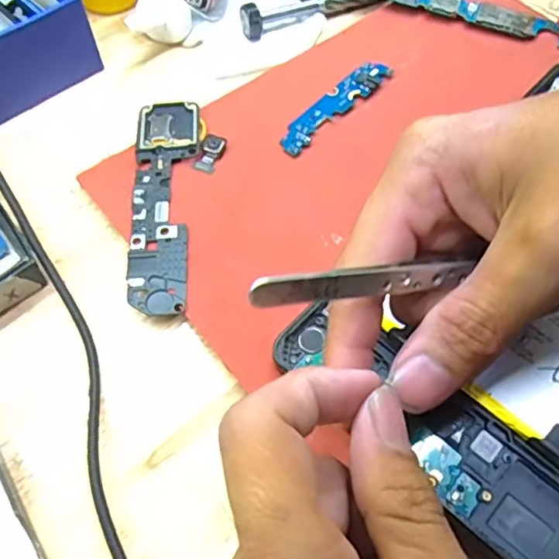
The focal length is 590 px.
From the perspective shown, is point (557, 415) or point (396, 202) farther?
point (557, 415)

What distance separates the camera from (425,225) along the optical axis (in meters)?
0.173

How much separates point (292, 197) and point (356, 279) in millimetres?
97

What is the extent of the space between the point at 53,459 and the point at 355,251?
0.129 meters

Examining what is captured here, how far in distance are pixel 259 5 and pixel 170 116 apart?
0.102 metres

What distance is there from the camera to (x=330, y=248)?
0.797ft

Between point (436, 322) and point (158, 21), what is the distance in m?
0.232

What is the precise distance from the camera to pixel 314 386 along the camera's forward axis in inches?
6.03

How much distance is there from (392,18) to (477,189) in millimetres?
191

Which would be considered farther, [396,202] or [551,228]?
[396,202]

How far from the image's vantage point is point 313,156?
26.8 centimetres

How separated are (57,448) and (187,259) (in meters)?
0.085

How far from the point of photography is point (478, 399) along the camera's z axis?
0.670 ft

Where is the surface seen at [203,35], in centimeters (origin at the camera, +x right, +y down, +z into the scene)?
(-4.1, -13.1, 31.8)

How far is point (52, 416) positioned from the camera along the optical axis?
0.711 ft

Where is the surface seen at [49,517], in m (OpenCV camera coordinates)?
(-0.076, 0.079, 0.197)

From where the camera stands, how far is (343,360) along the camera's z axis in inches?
7.07

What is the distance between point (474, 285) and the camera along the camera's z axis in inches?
6.66

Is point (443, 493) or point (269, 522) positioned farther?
point (443, 493)

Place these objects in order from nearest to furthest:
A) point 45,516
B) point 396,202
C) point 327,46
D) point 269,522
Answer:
1. point 269,522
2. point 396,202
3. point 45,516
4. point 327,46

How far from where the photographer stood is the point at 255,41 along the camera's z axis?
32.1 centimetres

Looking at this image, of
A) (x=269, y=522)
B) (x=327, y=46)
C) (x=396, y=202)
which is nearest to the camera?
(x=269, y=522)

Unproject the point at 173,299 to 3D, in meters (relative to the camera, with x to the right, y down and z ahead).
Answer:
(-0.041, 0.008, 0.231)
